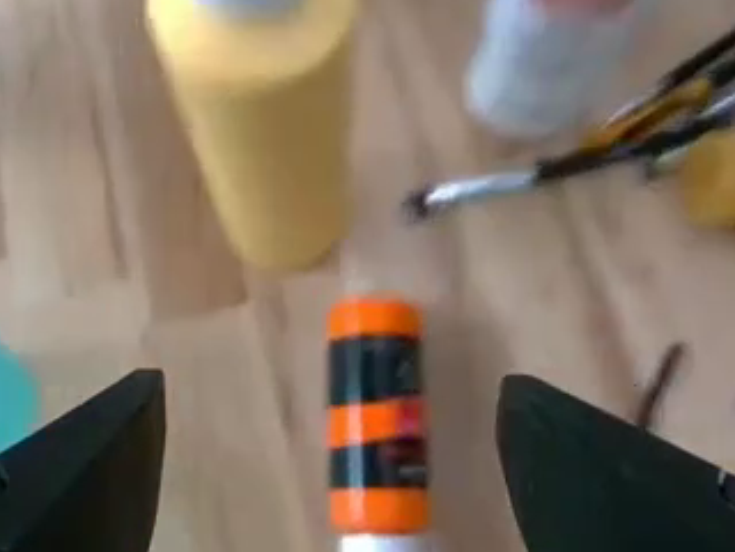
Prompt: the spot at pixel (607, 247) further than 7 inches from cam
(Y/N)
Response: Y

Prompt: For this image, determine the depth of the spot at pixel (375, 217). Answer in inches.
Response: About 11.8 inches

Prompt: Tell me the distance between the spot at pixel (200, 129) and the spot at pixel (3, 486). Answer in inches.
Response: About 5.6 inches

Prompt: Can you tell me which is farther away, the spot at pixel (8, 123) or the spot at pixel (3, 486)?
Response: The spot at pixel (8, 123)

Prompt: distance camera the spot at pixel (561, 242)
Answer in inches.
Response: About 11.8 inches

Prompt: How much more depth does the spot at pixel (200, 129) have than the spot at pixel (148, 523)? Answer in inches.
Response: About 4.0 inches

Prompt: Tell me how far it is between the spot at pixel (375, 217) and the spot at pixel (148, 523). Answer in inches.
Response: About 8.5 inches

